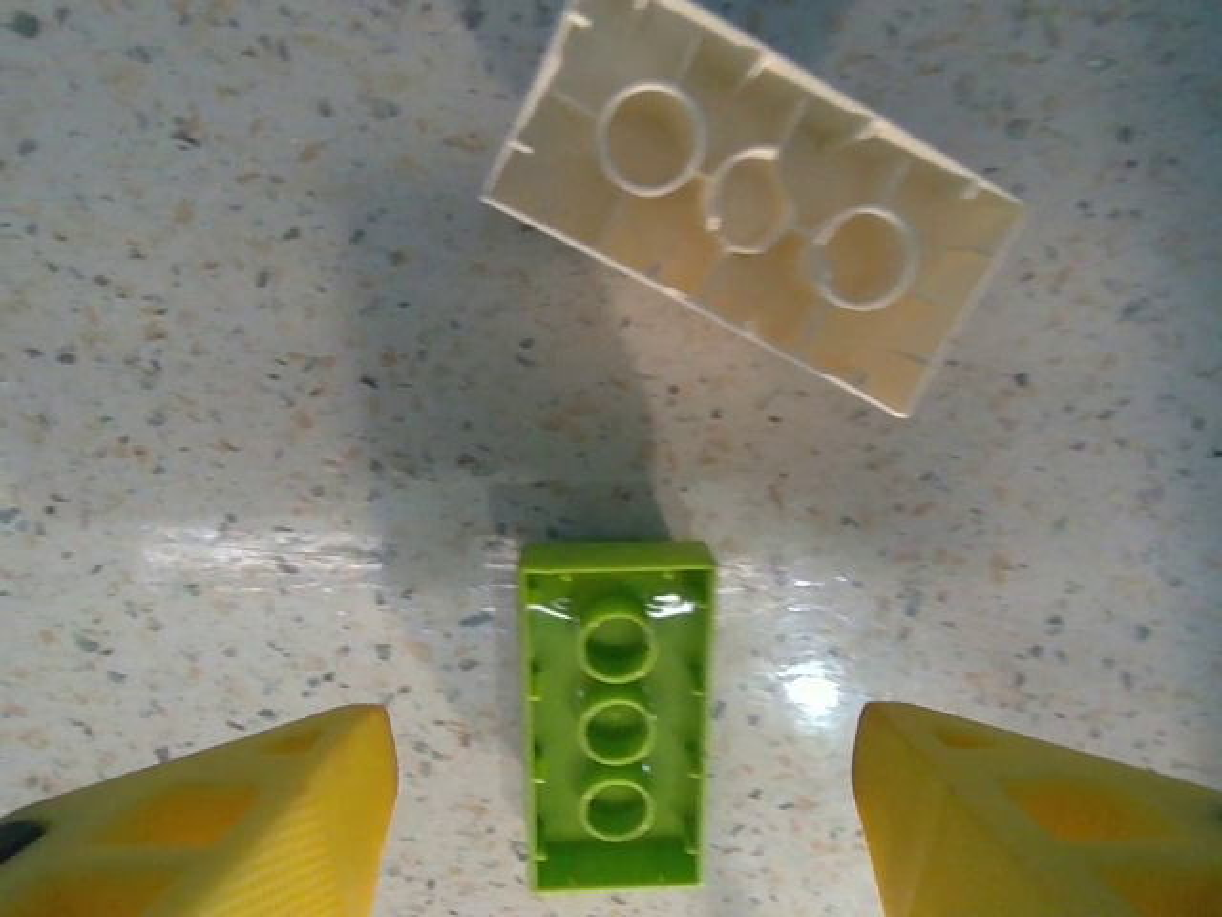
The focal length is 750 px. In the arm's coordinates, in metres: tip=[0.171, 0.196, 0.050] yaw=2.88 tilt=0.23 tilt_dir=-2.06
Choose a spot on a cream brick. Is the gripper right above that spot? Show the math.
Cream brick: pixel (755, 230)
Spot straight below the gripper: (614, 634)
Offset right in the picture ≈ 0.020 m
Offset up in the picture ≈ 0.062 m
Picture right, in the arm's axes = (cos(yaw), sin(yaw)) = (cos(2.88), sin(2.88)) = (-0.966, 0.259)
Picture up, in the arm's axes = (-sin(yaw), cos(yaw)) = (-0.259, -0.966)
Move = offset right × picture right + offset up × picture up = 0.020 × (-0.966, 0.259) + 0.062 × (-0.259, -0.966) = (-0.035, -0.055) m
New position = tip + move = (0.171, 0.196) + (-0.035, -0.055) = (0.136, 0.141) m
Length of the move = √((-0.035)² + (-0.055)²) = 0.065 m
Lined up (within 0.02 m)? 0.065 ≥ 0.02, so no
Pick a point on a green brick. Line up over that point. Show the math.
Green brick: pixel (615, 767)
Spot straight below the gripper: (614, 634)
Offset right in the picture ≈ 0.001 m
Offset up in the picture ≈ -0.026 m
Picture right, in the arm's axes = (cos(yaw), sin(yaw)) = (cos(2.88), sin(2.88)) = (-0.966, 0.259)
Picture up, in the arm's axes = (-sin(yaw), cos(yaw)) = (-0.259, -0.966)
Move = offset right × picture right + offset up × picture up = 0.001 × (-0.966, 0.259) + (-0.026) × (-0.259, -0.966) = (0.006, 0.025) m
New position = tip + move = (0.171, 0.196) + (0.006, 0.025) = (0.177, 0.221) m
Length of the move = √(0.006² + 0.025²) = 0.026 m
Lined up before the move (within 0.02 m)? 0.026 ≥ 0.02, so no
